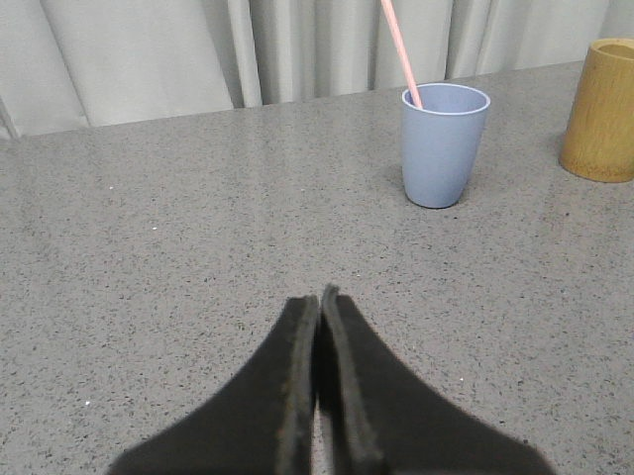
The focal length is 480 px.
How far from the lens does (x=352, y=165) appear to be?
56.3 centimetres

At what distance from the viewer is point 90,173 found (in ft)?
1.84

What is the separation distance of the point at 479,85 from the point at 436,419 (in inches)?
30.89

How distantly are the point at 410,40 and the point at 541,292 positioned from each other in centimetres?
51.2

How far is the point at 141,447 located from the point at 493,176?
525 millimetres

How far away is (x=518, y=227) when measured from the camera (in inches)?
17.88

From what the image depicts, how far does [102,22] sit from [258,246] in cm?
38.8

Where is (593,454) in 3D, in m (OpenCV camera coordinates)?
(0.155, 0.134, 0.274)

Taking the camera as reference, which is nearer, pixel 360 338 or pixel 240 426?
pixel 240 426

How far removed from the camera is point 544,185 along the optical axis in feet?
1.69

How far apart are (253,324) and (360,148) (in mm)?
306

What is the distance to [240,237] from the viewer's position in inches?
17.74

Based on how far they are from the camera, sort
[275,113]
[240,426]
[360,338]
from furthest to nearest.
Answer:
[275,113]
[360,338]
[240,426]

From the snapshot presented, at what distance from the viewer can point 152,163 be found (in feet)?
1.89

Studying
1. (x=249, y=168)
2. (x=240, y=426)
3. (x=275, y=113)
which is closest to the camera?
(x=240, y=426)

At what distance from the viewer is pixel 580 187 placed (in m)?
0.51

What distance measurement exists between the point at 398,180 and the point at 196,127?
29.7cm

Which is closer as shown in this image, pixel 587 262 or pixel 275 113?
pixel 587 262

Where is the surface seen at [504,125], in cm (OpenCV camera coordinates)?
(24.8, -12.0, 64.9)

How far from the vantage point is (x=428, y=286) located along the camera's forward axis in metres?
0.39

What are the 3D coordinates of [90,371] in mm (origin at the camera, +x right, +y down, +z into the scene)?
(-153, 105, 329)

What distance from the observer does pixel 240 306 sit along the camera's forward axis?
14.83 inches

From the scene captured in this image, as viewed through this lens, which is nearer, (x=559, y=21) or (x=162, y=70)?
(x=162, y=70)
